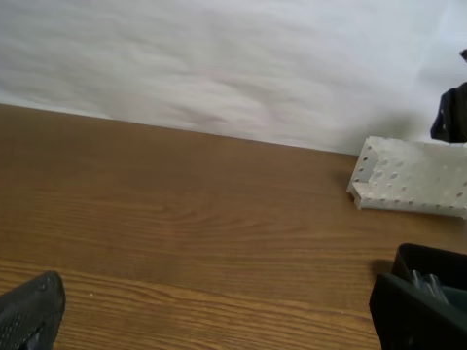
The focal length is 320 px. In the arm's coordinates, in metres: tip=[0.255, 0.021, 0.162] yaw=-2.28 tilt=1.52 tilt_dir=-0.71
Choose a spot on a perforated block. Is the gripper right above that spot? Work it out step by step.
Perforated block: pixel (421, 175)
Going straight down, the gripper lands: below the image
Offset right in the image ≈ 0.291 m
Offset up in the image ≈ 0.323 m
Image right, in the arm's axes = (cos(yaw), sin(yaw)) = (cos(-2.28), sin(-2.28)) = (-0.651, -0.759)
Image up, in the arm's axes = (-sin(yaw), cos(yaw)) = (0.759, -0.651)
Move = offset right * image right + offset up * image up = 0.291 * (-0.651, -0.759) + 0.323 * (0.759, -0.651) = (0.056, -0.431) m
Target = tip + move = (0.255, 0.021) + (0.056, -0.431) = (0.311, -0.410) m
Distance to move = sqrt(0.056^2 + (-0.431)^2) = 0.435 m
Lined up (within 0.02 m)? 0.435 >= 0.02, so no
